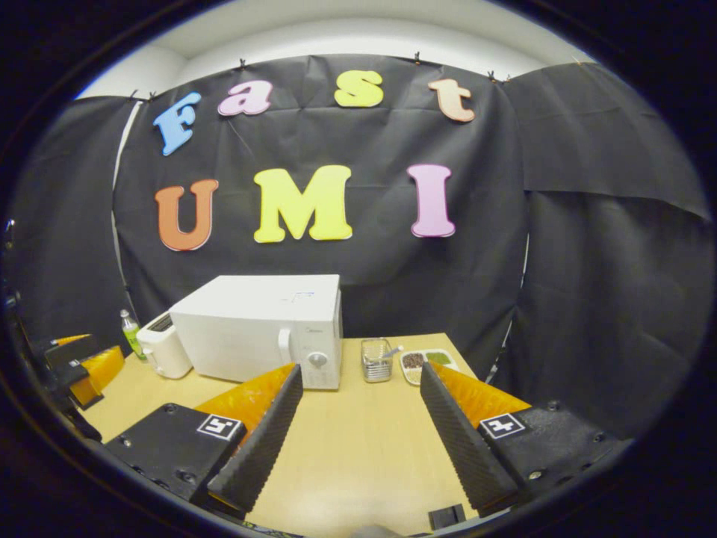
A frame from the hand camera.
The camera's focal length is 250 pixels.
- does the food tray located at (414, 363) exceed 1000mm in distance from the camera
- no
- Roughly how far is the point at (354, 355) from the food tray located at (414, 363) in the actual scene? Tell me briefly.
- Estimated: 195mm.
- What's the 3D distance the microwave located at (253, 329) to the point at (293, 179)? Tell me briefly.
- Best guess: 631mm.
